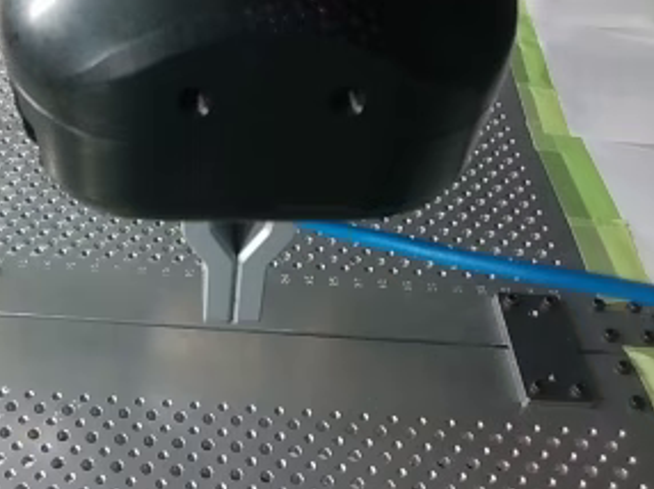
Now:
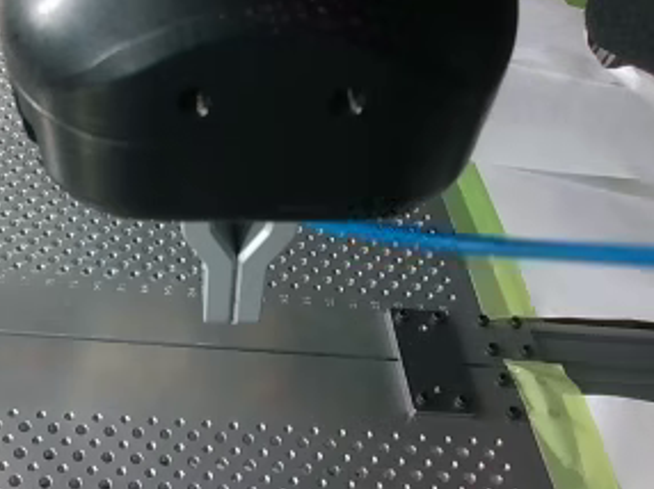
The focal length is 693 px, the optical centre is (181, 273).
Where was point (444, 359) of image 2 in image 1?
[558, 346]
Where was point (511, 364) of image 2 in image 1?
[631, 351]
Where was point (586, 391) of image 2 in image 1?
out of view
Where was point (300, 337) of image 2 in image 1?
[401, 323]
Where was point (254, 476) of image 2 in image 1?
[359, 466]
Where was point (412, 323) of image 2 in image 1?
[522, 308]
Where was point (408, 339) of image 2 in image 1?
[517, 325]
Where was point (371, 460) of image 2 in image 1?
[483, 451]
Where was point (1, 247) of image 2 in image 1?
[93, 237]
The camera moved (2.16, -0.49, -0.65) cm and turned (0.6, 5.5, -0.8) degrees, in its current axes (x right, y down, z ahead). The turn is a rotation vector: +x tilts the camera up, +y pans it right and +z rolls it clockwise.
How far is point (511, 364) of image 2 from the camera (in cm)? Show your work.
Match in image 1: (631, 351)
Lens distortion: small
Corrected for the turn = (631, 351) rotated by (-0.6, -5.5, 0.8) degrees = (541, 359)
Disparity in x = 541 - 511 = 30 px
Pixels from centre = 541 - 181 = 360 px
Depth = (focal length * move right - pixels from centre * move ahead) / disparity = (693 * 2.16 - 360 * (-0.65)) / 30 = (1496.88 - (-234)) / 30 = 1730.88 / 30 = 57.7 cm
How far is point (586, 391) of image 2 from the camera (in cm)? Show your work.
Match in image 1: out of view, so can't triangulate
Estimated depth ~ 56.5 cm
